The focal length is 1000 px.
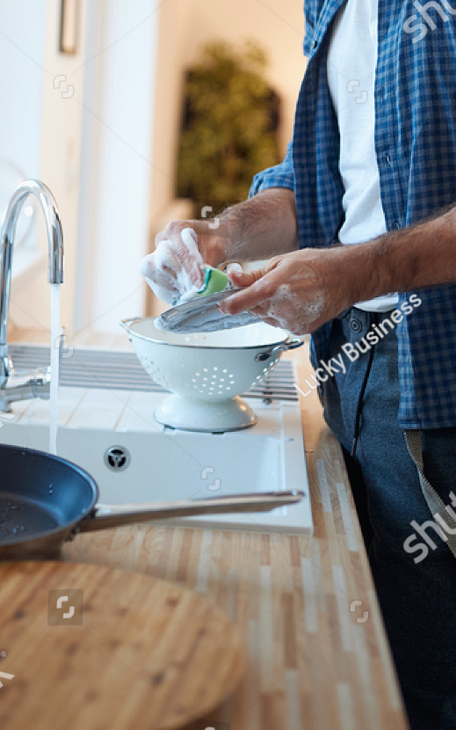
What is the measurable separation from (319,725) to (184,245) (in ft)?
2.30

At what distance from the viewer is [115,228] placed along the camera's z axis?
3.72 metres

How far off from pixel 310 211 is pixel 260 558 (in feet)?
2.01

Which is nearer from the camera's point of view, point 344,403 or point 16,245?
point 344,403

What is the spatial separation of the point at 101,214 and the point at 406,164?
2671 mm

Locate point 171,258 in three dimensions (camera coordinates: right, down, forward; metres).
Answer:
(-0.07, -0.13, 1.24)

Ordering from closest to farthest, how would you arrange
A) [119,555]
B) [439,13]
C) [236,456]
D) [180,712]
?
[180,712] < [119,555] < [439,13] < [236,456]

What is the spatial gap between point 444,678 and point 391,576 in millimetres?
132

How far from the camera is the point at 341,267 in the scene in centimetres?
103

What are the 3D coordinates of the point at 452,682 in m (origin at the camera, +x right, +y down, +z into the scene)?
(0.27, 0.37, 1.24)

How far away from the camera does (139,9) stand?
350 cm

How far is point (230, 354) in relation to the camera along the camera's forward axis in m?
1.26

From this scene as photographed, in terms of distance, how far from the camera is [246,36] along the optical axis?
469 cm

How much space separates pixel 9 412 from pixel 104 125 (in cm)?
250

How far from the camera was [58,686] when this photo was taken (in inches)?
25.5

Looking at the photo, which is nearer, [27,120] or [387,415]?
[387,415]

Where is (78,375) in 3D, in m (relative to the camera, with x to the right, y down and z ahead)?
(-0.23, 0.02, 1.52)

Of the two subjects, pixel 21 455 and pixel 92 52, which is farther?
pixel 92 52

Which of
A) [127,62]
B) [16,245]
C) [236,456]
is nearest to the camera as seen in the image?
[236,456]

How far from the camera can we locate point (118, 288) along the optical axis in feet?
12.2

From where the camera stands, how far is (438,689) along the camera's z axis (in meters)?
1.24

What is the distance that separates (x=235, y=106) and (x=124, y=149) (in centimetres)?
89

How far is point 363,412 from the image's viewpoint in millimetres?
1267
